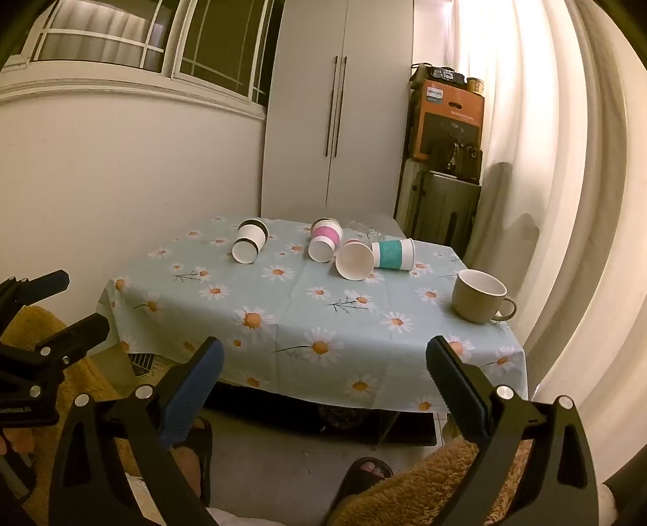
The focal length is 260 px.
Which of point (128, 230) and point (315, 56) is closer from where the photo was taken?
point (128, 230)

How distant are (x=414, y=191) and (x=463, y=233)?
0.39 metres

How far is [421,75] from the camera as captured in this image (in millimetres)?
1205

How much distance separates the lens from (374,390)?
358 millimetres

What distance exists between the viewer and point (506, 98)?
82.7 centimetres

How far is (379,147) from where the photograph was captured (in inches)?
63.74

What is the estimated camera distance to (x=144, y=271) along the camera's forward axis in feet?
1.43

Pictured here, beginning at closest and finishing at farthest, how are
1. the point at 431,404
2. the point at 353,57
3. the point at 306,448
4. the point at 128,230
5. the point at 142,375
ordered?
the point at 431,404 → the point at 142,375 → the point at 306,448 → the point at 128,230 → the point at 353,57

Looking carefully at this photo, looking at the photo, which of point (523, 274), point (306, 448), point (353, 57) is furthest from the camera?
point (353, 57)

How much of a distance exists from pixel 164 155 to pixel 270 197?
110.0 cm

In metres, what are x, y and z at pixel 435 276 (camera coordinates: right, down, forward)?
(0.256, 0.030, 0.543)

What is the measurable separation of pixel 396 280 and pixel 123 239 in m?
0.88

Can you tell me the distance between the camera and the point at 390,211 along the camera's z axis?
179.2cm

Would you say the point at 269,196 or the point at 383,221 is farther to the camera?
the point at 269,196

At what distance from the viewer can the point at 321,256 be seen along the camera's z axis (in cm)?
54.9

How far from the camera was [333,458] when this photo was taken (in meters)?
0.49

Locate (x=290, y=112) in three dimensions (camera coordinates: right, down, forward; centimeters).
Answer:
(-23.8, -108.9, 160.5)

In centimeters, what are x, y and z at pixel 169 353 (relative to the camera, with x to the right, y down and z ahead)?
(-30.5, 17.7, 41.1)

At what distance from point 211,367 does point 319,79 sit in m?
1.94

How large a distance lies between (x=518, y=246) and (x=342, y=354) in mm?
1008

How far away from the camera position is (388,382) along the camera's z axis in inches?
13.72

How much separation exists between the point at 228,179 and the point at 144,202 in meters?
0.70

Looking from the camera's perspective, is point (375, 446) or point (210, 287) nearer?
point (210, 287)
